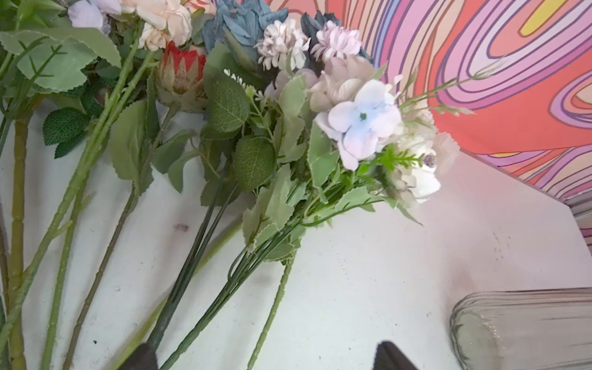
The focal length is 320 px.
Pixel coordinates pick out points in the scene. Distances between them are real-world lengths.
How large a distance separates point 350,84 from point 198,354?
0.712ft

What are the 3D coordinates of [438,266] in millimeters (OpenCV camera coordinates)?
(184, 100, 436)

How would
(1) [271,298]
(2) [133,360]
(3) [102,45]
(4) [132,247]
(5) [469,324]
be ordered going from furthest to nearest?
(5) [469,324] > (1) [271,298] > (4) [132,247] > (3) [102,45] > (2) [133,360]

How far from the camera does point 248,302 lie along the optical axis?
0.281 metres

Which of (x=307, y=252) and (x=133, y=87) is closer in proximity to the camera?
(x=133, y=87)

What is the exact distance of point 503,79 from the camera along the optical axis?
54.6 centimetres

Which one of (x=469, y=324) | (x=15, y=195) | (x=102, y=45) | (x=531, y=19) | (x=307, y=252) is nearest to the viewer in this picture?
(x=102, y=45)

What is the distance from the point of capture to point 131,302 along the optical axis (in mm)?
232

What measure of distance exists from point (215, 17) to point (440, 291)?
39.8 cm

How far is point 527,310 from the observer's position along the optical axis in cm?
34.0

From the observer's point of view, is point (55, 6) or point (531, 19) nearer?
point (55, 6)

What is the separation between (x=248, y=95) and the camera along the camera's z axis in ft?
0.748

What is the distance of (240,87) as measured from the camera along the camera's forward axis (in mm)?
226

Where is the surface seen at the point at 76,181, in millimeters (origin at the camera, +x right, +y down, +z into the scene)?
(-159, -2, 211)

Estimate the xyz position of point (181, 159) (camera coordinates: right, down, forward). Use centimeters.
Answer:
(-11.2, -2.4, 29.6)

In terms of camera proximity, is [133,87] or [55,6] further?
[133,87]

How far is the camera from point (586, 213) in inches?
30.23

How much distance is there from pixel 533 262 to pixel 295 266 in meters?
0.458

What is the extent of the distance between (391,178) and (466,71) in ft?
1.349

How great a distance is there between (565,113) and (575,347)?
44.3cm

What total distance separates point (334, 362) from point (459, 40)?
0.457 meters

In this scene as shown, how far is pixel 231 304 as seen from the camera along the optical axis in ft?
0.893

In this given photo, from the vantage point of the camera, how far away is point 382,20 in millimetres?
472
